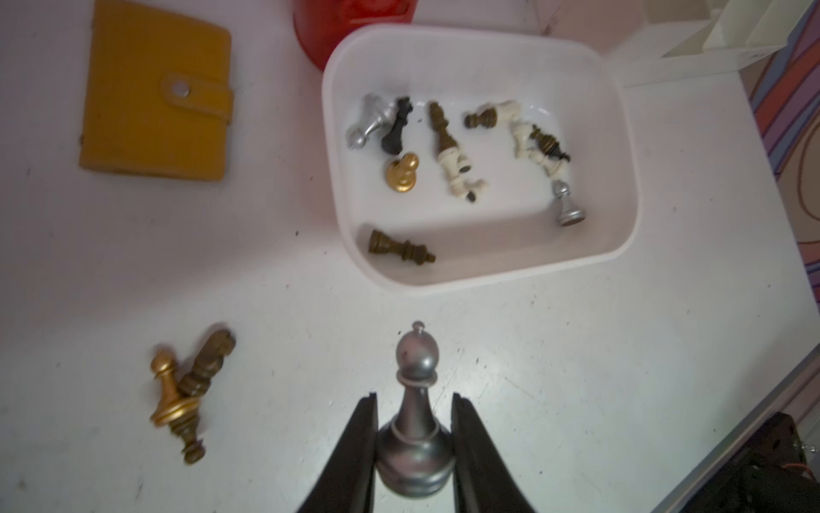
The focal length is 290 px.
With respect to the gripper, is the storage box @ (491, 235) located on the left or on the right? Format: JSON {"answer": "right"}
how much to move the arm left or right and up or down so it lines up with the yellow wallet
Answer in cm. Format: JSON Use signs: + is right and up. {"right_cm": -16.7, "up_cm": 9.3}
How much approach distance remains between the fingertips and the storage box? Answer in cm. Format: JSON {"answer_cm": 18.1}
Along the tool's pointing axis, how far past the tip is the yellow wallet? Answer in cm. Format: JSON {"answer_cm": 14.9}
